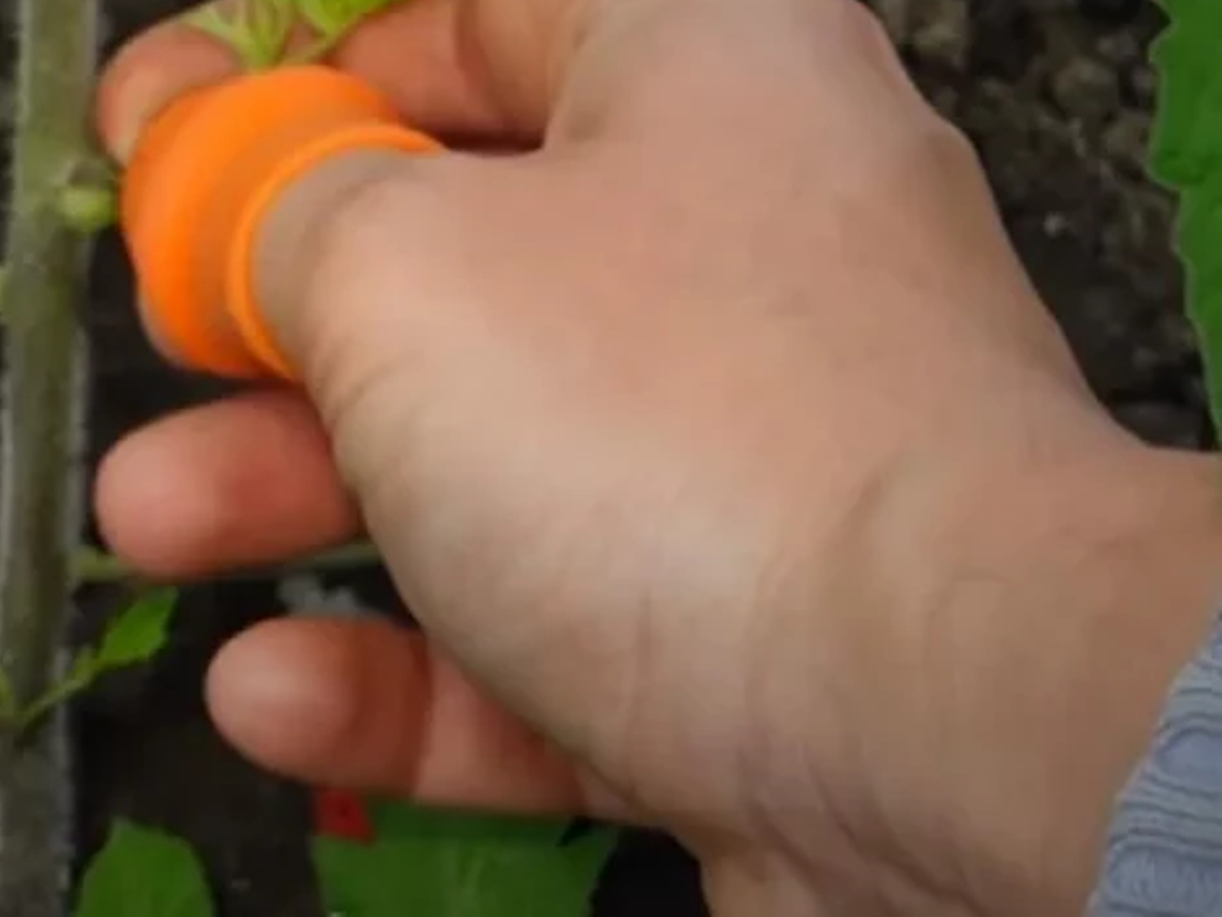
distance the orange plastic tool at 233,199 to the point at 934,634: 71 mm
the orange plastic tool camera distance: 353 mm
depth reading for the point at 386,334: 354 mm
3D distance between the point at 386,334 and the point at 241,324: 17 mm
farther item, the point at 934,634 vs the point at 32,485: the point at 32,485
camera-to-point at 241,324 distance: 365 mm
